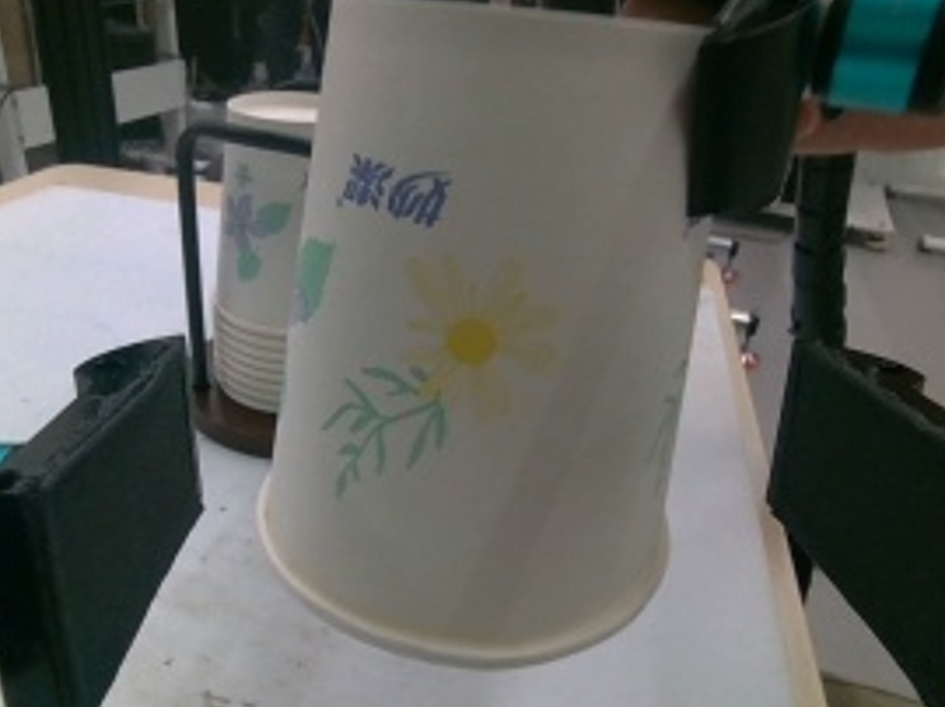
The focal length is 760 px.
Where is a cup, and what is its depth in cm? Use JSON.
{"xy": [502, 257], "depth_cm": 7.9}
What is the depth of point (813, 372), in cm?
10.6
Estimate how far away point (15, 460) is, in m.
0.080
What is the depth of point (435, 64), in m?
0.074
